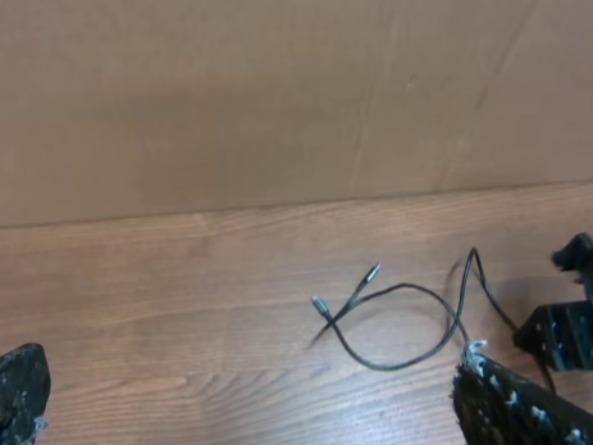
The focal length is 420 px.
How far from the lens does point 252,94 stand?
48.7 cm

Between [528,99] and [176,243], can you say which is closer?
[528,99]

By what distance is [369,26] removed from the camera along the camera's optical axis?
434mm

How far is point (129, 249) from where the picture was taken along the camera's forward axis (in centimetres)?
63.0

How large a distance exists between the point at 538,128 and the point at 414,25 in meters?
0.27

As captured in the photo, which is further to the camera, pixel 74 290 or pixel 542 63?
pixel 74 290

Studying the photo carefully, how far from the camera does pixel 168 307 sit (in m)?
0.58

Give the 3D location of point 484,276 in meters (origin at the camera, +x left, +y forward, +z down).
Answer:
(-0.269, 0.625, 0.078)

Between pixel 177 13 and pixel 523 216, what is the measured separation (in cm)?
58.2

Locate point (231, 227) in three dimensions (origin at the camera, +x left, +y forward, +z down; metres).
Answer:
(0.105, 0.656, 0.008)

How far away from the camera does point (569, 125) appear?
23.61 inches

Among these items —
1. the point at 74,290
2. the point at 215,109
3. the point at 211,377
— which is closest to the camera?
the point at 215,109

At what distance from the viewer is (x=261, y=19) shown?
41.2 centimetres

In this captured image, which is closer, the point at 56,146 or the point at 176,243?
the point at 56,146

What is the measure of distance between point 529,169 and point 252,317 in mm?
483

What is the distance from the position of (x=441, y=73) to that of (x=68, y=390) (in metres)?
0.61

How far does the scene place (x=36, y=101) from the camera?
455mm

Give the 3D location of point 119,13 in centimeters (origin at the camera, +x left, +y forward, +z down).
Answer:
(17.0, 38.5, -20.1)

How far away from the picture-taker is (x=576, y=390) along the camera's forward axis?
0.55m

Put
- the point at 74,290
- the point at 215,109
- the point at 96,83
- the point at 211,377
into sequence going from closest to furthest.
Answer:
1. the point at 96,83
2. the point at 215,109
3. the point at 211,377
4. the point at 74,290

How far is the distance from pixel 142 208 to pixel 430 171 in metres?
0.45

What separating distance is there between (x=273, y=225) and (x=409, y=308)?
0.769ft

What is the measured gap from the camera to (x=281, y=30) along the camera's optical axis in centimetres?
42.4
